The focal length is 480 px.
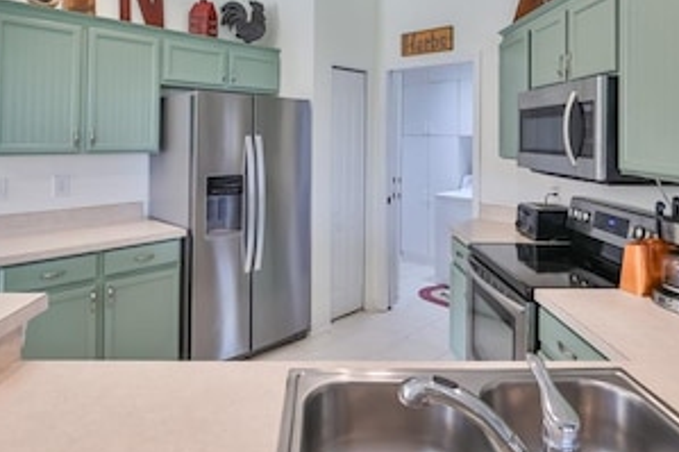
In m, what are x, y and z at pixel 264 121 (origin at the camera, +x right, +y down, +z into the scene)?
(-0.50, -0.73, 3.12)

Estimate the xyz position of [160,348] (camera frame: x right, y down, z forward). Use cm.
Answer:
(-103, 64, 295)

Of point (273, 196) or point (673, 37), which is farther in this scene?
point (273, 196)

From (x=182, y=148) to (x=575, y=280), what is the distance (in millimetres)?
2254

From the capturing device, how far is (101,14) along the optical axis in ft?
9.55

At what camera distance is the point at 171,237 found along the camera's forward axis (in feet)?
9.55

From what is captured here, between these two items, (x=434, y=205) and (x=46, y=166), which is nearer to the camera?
(x=46, y=166)

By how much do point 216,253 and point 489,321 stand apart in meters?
1.66

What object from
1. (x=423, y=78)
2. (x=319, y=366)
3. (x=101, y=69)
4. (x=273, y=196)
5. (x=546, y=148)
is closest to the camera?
(x=319, y=366)

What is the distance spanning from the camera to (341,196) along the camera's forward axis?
3848 millimetres

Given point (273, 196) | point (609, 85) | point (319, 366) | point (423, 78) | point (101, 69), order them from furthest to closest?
point (423, 78)
point (273, 196)
point (101, 69)
point (609, 85)
point (319, 366)

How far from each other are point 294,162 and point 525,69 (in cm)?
161

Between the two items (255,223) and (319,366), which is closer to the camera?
(319,366)

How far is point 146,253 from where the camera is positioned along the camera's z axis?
2820 millimetres

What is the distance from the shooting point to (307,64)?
346 cm

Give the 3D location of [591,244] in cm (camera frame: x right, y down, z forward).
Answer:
(117, 5, 232)

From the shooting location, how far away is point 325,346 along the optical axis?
141 inches

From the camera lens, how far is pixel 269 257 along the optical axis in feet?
10.9

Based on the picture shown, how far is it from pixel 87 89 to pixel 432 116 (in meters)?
3.70

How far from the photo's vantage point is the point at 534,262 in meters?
2.25

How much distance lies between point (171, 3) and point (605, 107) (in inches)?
113

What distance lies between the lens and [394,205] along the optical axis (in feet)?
13.8

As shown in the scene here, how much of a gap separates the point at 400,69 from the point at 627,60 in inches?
92.7
